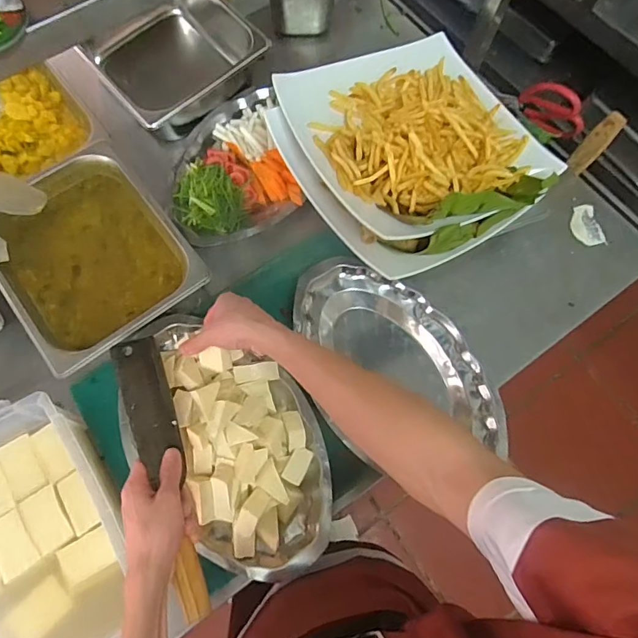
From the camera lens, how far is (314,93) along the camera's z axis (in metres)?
0.80

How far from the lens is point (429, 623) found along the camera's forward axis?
0.39m

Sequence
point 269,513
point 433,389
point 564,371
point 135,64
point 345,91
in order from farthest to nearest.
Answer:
point 564,371, point 135,64, point 345,91, point 433,389, point 269,513

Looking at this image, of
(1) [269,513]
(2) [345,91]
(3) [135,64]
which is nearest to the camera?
(1) [269,513]

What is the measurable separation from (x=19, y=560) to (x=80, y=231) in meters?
0.51

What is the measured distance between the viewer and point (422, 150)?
0.73 metres

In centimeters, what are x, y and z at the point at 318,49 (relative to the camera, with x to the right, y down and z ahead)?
(-0.3, -62.7, 109.1)

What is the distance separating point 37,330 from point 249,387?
0.34 meters

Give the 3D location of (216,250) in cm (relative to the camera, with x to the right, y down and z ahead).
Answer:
(-18.5, -12.4, 83.3)

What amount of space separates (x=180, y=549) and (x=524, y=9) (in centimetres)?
170.1

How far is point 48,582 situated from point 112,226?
1.810 feet

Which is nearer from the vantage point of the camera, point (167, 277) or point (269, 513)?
point (269, 513)

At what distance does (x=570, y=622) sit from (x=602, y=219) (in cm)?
81.9

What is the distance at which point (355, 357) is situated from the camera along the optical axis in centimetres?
75.6

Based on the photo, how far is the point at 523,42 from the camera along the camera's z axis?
152.9cm

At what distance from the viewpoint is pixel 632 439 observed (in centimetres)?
172.1

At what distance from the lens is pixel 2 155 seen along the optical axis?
2.843 ft

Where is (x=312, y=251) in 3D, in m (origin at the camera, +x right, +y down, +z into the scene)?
(-0.013, -0.116, 0.799)

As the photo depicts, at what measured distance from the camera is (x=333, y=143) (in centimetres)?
75.6

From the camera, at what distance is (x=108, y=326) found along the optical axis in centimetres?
74.9

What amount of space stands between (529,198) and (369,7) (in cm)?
71.0

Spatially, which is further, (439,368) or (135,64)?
(135,64)

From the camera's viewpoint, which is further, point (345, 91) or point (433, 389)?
point (345, 91)
